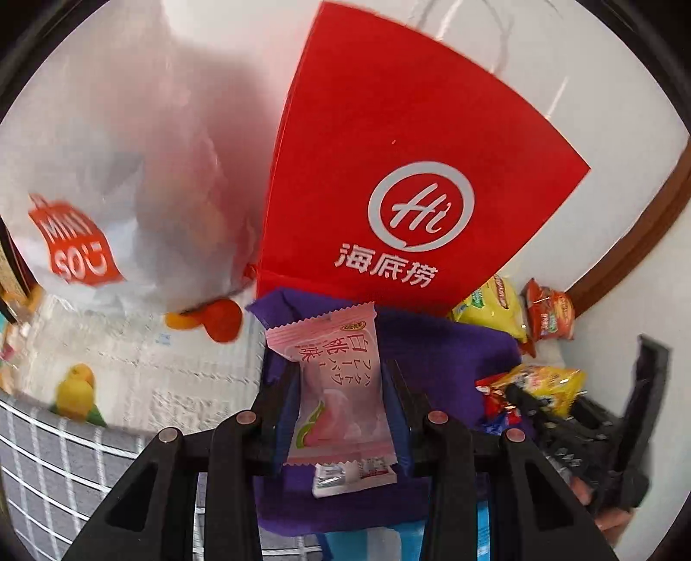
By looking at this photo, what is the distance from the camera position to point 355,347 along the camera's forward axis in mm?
121

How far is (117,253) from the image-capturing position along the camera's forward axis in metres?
0.132

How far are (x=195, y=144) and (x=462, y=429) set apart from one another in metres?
0.216

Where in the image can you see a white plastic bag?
(108, 173)

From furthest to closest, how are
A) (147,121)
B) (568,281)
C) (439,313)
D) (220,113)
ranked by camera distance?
1. (568,281)
2. (439,313)
3. (220,113)
4. (147,121)

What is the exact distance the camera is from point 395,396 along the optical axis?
3.64 inches

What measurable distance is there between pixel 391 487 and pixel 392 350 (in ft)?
0.476

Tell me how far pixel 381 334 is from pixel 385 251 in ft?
0.328

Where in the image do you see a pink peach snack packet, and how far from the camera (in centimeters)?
(337,389), 11.5 centimeters

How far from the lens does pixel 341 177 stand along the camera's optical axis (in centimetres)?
16.2

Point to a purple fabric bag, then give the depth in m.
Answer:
(432, 345), 0.299 m

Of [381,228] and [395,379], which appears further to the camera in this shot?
[381,228]

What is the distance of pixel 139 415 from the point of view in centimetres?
16.1

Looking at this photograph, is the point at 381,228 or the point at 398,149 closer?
the point at 398,149

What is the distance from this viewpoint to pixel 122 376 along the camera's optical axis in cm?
17.3

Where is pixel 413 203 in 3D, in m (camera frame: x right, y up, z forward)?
(0.053, 0.070, 0.180)

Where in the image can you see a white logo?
(410, 173)

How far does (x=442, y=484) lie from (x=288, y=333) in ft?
0.310

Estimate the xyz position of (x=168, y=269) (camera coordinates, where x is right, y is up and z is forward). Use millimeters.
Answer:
(-132, 22, 172)

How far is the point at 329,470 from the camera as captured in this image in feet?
0.586

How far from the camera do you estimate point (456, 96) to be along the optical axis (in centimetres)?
11.1
